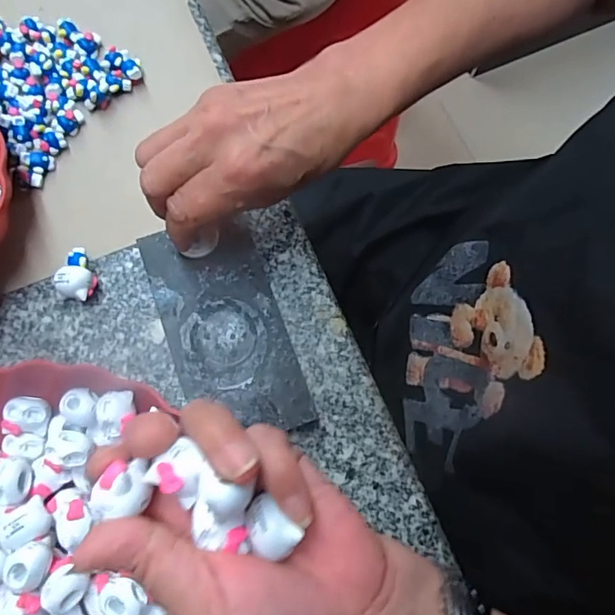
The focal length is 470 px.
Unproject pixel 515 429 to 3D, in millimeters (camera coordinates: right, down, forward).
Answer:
(112, 66, 269)

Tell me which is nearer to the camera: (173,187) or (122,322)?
(173,187)

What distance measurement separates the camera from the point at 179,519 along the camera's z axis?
0.19 meters

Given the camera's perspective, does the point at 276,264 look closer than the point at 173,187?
No

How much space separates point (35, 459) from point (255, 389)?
0.14 meters

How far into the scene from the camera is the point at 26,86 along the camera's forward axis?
33.6 centimetres

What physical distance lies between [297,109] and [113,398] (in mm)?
189

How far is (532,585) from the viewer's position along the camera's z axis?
0.927 feet

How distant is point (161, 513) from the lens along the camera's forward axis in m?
0.19

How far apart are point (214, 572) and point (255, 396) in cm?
12.5

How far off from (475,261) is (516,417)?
0.10 meters

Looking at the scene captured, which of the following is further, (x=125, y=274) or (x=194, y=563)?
(x=125, y=274)

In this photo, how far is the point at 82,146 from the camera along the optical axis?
34.4 cm

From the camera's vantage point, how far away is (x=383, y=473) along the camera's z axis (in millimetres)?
302

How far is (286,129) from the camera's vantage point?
0.24m

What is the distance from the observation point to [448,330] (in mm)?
338

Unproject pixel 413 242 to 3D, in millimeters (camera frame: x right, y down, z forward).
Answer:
(103, -64, 479)

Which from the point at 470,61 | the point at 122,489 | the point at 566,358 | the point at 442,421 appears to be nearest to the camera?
the point at 122,489

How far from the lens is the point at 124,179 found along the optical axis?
35.2 centimetres

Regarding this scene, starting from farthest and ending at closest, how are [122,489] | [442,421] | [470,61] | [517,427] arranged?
[442,421]
[470,61]
[517,427]
[122,489]

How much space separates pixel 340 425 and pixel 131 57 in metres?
0.31

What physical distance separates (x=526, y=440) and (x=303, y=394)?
12.3 cm

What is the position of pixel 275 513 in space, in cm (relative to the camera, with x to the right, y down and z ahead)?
(-1.3, 8.1, 18.4)
